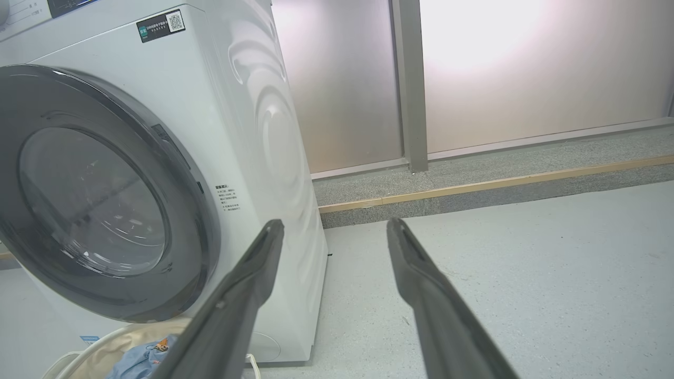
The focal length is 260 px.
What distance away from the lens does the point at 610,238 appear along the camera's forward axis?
81.0cm

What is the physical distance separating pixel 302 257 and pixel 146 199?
366mm

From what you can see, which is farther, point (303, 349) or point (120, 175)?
point (303, 349)

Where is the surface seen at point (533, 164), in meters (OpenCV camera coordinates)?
(0.906, -0.104, 1.151)

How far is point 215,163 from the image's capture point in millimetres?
416

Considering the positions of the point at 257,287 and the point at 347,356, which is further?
the point at 347,356

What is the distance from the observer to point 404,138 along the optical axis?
1342 mm

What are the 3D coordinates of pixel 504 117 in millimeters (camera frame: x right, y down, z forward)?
(856, -351, 1280)

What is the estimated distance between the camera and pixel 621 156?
1.092 metres

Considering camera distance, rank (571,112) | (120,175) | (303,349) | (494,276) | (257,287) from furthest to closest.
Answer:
1. (571,112)
2. (494,276)
3. (303,349)
4. (120,175)
5. (257,287)

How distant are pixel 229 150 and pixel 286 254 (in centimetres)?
25.5

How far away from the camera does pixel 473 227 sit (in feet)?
3.331

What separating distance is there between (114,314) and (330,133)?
1.096m

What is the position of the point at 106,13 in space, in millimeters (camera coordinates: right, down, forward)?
(-322, -246, 347)

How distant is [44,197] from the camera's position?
0.497m

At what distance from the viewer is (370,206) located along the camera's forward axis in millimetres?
1148

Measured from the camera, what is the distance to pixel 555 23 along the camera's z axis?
1098mm

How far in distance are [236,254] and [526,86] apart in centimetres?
147.0

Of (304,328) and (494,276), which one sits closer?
(304,328)

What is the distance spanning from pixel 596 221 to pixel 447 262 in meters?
0.589

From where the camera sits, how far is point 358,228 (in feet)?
3.739

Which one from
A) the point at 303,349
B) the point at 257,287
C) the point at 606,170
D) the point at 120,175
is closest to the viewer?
the point at 257,287

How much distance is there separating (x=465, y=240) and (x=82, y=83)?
3.573ft
